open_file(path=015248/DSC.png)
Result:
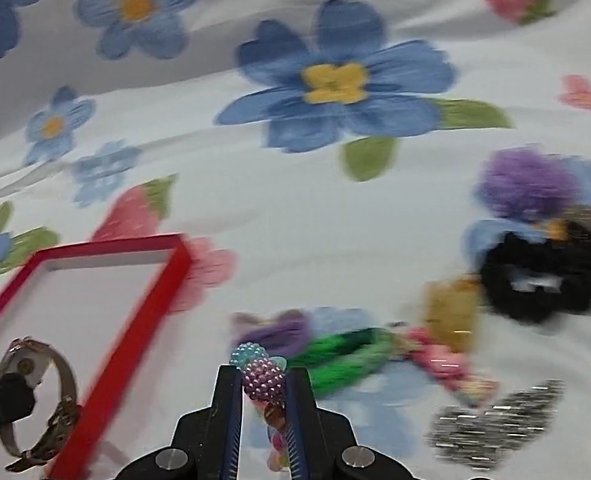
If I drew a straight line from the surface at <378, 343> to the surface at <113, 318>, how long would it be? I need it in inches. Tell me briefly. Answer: Somewhere around 8.3 in.
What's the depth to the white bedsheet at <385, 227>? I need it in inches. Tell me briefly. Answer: About 11.9 in from the camera.
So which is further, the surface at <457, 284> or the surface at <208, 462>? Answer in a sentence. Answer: That's the surface at <457, 284>.
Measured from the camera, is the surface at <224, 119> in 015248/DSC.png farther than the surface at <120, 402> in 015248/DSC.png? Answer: Yep
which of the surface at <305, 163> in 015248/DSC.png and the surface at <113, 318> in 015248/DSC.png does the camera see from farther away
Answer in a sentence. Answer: The surface at <305, 163> in 015248/DSC.png, it's more distant.
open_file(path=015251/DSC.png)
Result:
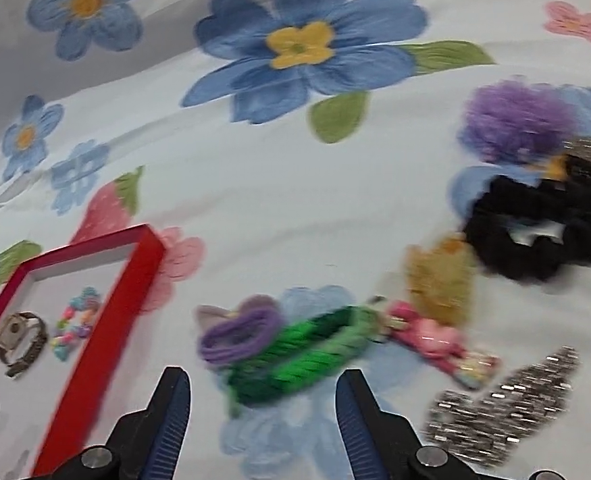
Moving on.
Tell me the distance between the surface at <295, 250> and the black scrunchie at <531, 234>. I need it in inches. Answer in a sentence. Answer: It comes to 5.4 in.
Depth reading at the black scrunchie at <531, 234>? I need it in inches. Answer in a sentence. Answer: I'd estimate 7.3 in.
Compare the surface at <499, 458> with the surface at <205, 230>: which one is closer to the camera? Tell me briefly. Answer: The surface at <499, 458>, by the look of it.
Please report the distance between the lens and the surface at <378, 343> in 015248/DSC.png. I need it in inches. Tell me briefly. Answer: Roughly 8.8 in.
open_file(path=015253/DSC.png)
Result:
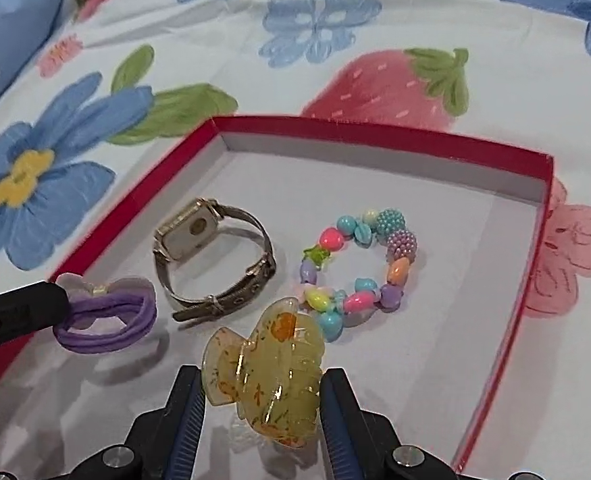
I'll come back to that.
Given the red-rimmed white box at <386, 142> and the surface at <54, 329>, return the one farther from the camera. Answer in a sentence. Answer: The red-rimmed white box at <386, 142> sits farther back.
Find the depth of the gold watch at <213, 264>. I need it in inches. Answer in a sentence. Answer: It's roughly 8.0 in from the lens.
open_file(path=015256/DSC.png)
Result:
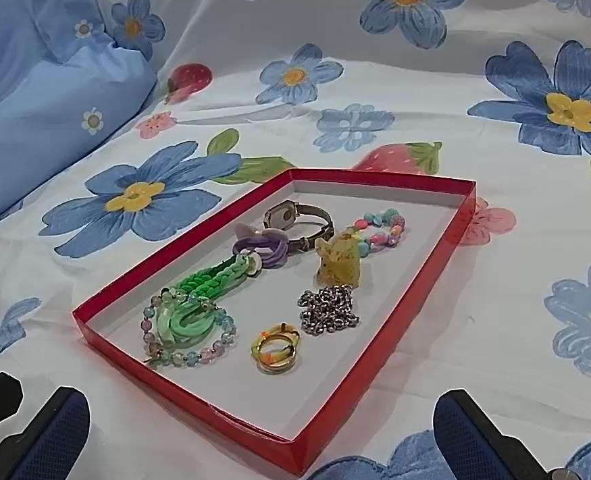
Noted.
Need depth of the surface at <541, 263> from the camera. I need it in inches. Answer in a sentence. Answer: I'd say 10.6 in.
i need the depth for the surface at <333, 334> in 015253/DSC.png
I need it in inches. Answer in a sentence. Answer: Its depth is about 6.2 in.
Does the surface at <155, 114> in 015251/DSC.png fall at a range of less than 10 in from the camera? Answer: Nope
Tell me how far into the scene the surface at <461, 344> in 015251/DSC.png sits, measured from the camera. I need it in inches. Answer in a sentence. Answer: I'd estimate 6.9 in.
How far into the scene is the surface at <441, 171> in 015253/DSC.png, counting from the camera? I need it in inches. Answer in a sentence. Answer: The camera is 7.7 in from the surface at <441, 171> in 015253/DSC.png.
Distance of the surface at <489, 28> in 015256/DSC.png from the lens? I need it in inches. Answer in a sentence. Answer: I'd say 19.8 in.
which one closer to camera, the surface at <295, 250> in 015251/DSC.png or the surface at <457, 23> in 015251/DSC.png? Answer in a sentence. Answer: Pretty sure it's the surface at <295, 250> in 015251/DSC.png.
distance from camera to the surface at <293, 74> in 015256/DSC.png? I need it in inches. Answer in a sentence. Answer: It's about 25.2 in away.
